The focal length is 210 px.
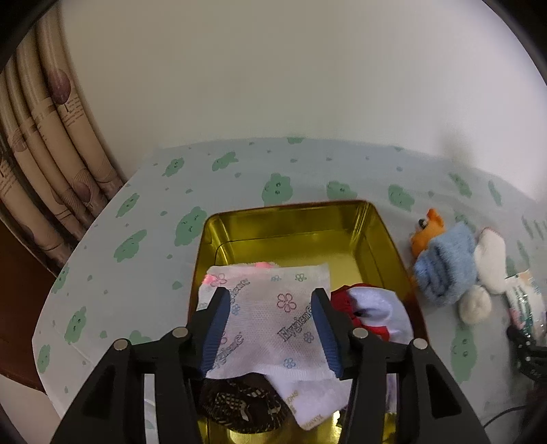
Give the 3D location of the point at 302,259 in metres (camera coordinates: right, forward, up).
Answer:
(0.034, 0.227, -0.027)

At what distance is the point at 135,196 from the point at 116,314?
0.816 ft

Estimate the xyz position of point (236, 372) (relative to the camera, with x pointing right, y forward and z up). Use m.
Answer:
(-0.022, 0.111, -0.087)

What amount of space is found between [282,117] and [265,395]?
0.42 metres

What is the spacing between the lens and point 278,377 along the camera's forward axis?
0.10 m

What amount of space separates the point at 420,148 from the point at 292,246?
1.153ft

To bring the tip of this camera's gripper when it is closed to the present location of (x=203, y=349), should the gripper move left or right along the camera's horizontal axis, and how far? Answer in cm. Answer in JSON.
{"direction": "left", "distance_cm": 2.5}

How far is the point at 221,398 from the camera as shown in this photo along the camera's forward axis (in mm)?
116

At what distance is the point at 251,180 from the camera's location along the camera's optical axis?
1.061ft

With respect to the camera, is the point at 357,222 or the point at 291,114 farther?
the point at 291,114

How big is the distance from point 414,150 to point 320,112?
20.8cm

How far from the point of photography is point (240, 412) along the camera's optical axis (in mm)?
113

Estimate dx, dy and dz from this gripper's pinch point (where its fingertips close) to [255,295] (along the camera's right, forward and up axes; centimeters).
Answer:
(-1.0, 1.2, -0.8)

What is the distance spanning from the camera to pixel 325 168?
324 millimetres

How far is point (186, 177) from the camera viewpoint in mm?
361

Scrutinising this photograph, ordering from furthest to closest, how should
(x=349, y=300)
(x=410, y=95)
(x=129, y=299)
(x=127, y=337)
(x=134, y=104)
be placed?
(x=134, y=104) → (x=410, y=95) → (x=129, y=299) → (x=127, y=337) → (x=349, y=300)

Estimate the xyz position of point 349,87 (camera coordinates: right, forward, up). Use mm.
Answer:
(140, 286, 258)

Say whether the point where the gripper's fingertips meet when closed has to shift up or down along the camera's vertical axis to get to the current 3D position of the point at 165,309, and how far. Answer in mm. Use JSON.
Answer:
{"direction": "down", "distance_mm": 48}

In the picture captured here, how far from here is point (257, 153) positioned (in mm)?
373

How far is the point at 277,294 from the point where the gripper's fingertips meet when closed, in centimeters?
1.3

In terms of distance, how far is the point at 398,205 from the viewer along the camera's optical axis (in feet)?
0.85

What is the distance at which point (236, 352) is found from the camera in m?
0.12

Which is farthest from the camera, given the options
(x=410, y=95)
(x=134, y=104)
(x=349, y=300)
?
(x=134, y=104)

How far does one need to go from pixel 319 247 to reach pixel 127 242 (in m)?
0.28

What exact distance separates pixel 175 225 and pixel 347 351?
0.28 m

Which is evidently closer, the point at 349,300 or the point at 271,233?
the point at 349,300

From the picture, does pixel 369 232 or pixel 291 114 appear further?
pixel 291 114
